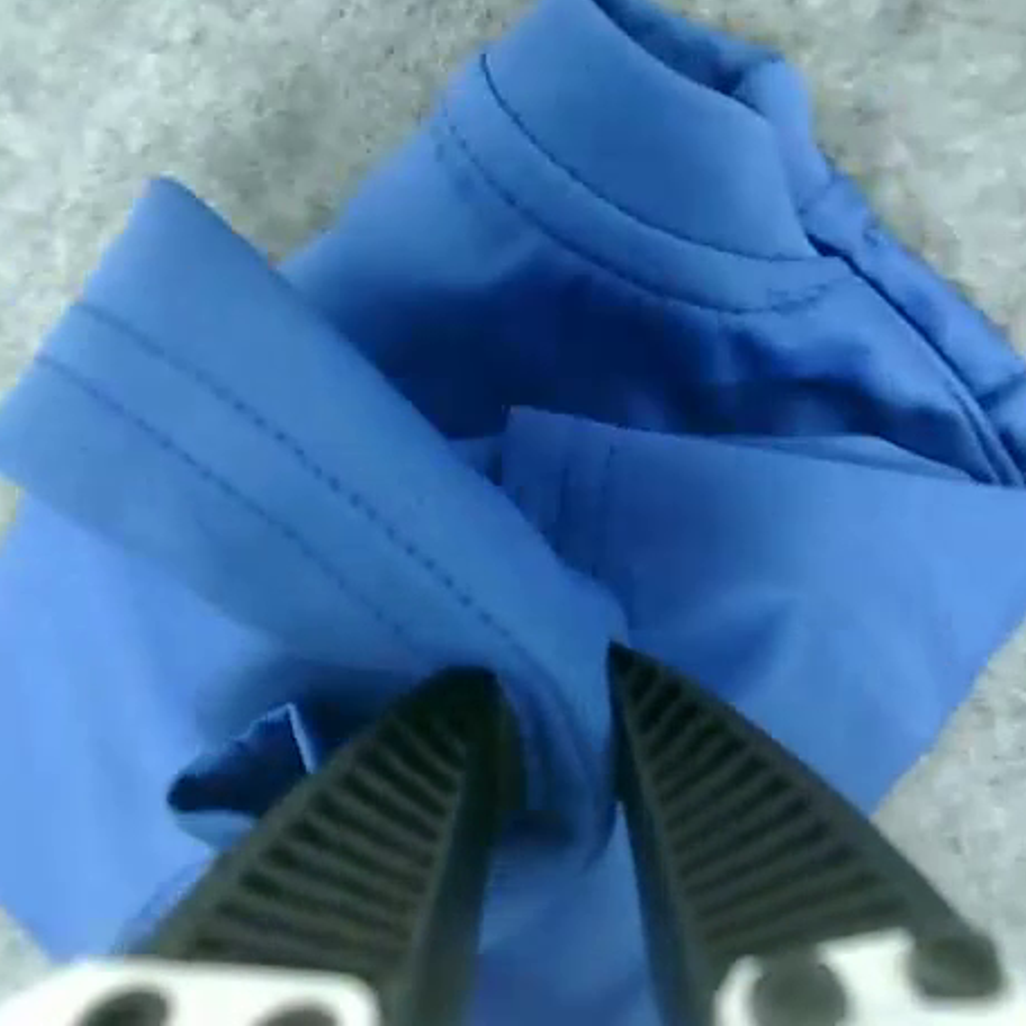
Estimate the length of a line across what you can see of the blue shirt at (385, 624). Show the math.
Actual size ~ 18.1 cm
Opposite edges: (54, 956), (837, 174)
Apparent size = sqrt((837 - 54)**2 + (956 - 174)**2) = 1107 px
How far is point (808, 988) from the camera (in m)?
0.072
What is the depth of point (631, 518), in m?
0.149
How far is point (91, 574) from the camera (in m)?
0.160
